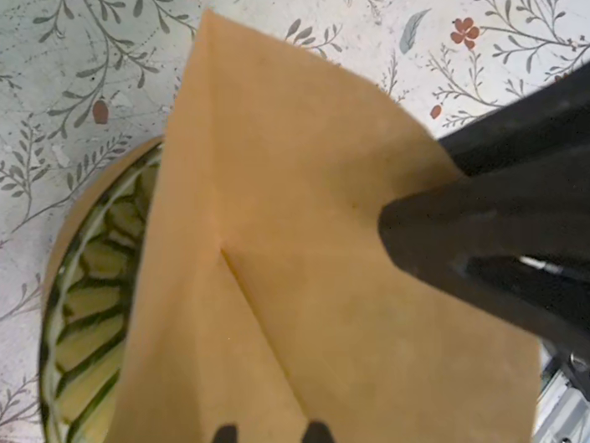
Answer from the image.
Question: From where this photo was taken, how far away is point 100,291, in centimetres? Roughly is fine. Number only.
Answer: 12

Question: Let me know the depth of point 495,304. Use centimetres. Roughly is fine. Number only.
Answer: 11

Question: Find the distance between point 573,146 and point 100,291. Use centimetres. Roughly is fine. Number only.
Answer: 9

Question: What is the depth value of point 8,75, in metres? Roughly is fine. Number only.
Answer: 0.24

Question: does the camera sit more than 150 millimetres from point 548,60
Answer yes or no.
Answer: Yes

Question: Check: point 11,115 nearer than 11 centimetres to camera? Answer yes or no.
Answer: No

